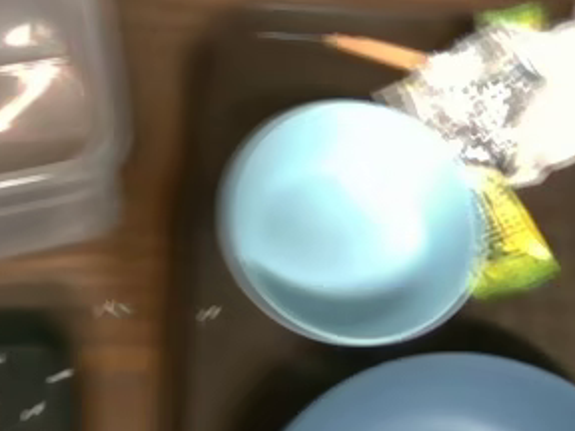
The distance from the camera to the point at (374, 236) is 35.1 centimeters.
The camera is separated from the point at (528, 70) by 36.2 centimeters.
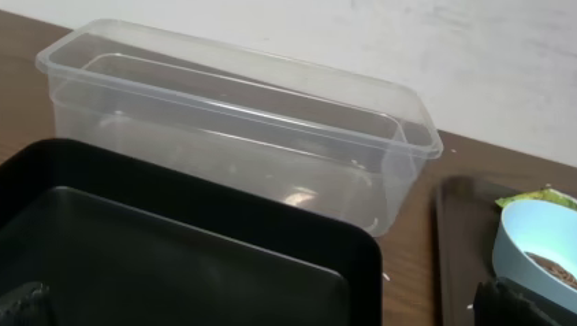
The distance from the camera to the point at (185, 117) is 32.4 centimeters.
The camera is separated from the point at (155, 32) by 43.7 centimeters.
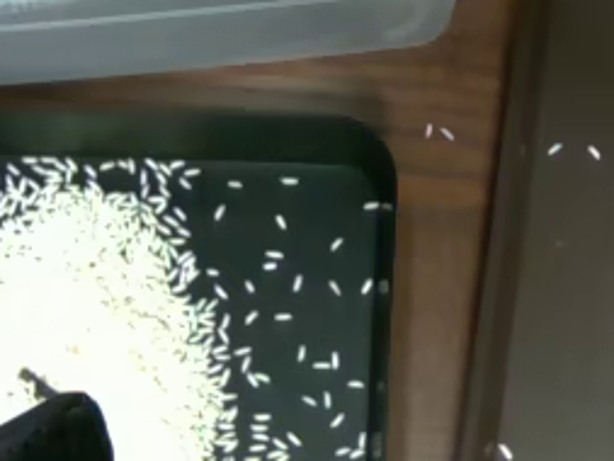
The distance from the camera to the point at (316, 418) is 32.0 centimeters.
The camera is separated from the point at (612, 331) by 30.4 centimeters.
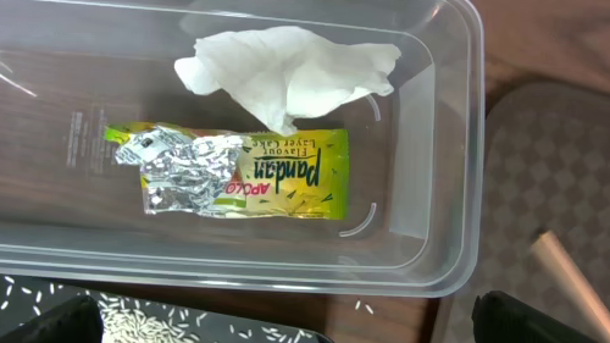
The distance from the camera to the point at (492, 195) is 26.8 centimeters.
The camera is separated from the point at (88, 128) by 25.2 centimeters.
